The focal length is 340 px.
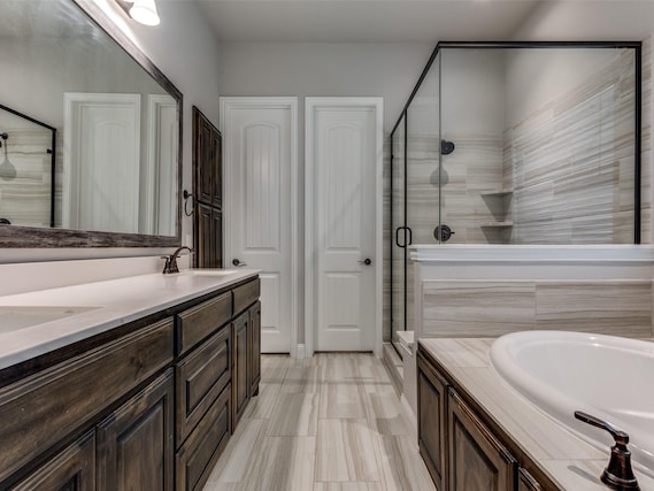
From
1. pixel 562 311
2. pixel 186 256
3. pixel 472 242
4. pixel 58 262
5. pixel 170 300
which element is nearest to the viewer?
pixel 170 300

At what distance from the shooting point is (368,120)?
123 inches

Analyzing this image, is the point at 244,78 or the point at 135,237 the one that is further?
the point at 244,78

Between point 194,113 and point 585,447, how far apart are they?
2.76 meters

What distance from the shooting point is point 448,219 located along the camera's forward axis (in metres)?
2.90

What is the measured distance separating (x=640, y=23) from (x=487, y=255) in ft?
4.60

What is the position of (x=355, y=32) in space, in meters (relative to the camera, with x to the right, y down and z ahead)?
(0.26, -1.87, 2.97)

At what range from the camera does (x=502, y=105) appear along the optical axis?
2964 millimetres

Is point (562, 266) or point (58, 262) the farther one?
point (562, 266)

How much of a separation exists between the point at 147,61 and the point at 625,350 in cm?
270

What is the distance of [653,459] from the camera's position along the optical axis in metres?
0.65

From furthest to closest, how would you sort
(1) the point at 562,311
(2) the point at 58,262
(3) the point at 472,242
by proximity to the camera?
(3) the point at 472,242 → (1) the point at 562,311 → (2) the point at 58,262

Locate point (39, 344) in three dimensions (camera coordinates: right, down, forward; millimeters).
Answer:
(-493, 170, 597)

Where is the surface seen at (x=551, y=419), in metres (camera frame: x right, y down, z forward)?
(0.58, 0.45, 0.86)

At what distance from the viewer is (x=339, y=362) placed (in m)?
2.93

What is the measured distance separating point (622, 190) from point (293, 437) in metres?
2.19

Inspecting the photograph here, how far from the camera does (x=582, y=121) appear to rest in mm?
2066

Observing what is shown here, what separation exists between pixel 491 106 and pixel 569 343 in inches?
91.7

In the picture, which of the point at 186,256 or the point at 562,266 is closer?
the point at 562,266

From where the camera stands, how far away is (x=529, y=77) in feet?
8.05

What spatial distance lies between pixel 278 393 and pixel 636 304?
2142mm

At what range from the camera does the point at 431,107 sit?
2.21 m

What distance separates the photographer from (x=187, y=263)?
2.40 metres
